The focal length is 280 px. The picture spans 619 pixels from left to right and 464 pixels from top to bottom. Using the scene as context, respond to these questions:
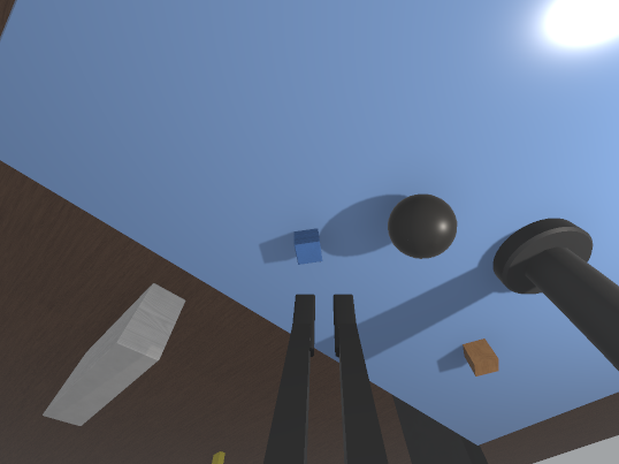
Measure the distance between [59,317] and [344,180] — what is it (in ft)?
6.59

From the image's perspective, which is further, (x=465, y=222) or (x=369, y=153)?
(x=465, y=222)

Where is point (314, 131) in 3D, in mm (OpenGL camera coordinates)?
(5, 81, -224)

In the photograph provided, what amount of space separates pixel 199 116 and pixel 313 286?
0.20 metres

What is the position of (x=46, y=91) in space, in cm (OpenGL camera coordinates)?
(-18.7, 10.0, -20.2)

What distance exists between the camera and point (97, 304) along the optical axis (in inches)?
60.46

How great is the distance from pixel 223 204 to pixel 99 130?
0.348 ft

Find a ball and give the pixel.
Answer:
(422,226)

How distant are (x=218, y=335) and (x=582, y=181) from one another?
1806 mm

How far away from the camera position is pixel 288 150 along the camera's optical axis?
231mm

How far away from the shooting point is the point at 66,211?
1.23m

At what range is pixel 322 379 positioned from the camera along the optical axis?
6.662ft

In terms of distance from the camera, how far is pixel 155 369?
187.0 centimetres

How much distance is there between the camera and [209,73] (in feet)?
0.65

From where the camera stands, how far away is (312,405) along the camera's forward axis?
2227 millimetres

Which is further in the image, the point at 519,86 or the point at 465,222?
the point at 465,222

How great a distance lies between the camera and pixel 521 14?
0.615ft

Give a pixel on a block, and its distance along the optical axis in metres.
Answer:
[307,246], 0.256 metres
